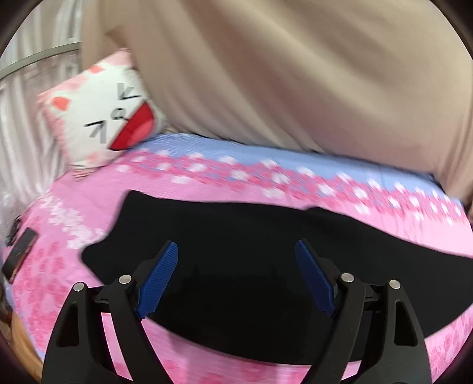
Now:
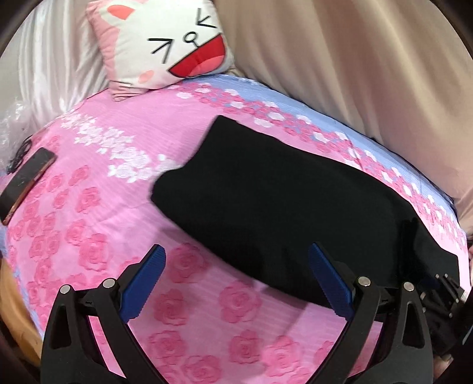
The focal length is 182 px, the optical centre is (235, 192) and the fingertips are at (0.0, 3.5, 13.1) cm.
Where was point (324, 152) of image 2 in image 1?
[238, 191]
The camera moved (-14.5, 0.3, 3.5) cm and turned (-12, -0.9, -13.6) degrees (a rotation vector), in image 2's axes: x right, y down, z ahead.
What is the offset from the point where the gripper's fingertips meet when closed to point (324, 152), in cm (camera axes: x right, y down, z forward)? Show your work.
Match in image 1: (238, 191)
Lens distortion: too large to triangulate
Depth ≈ 30.2 cm
Right of the camera ≈ 16.4 cm
Down from the camera ≈ -7.4 cm
From the fingertips = (right, down, depth) − fingertips = (16.4, -7.4, 30.2) − (0.0, 3.5, 13.1) = (16.4, -10.9, 17.1) cm
Would the fingertips close on that exact spot? no
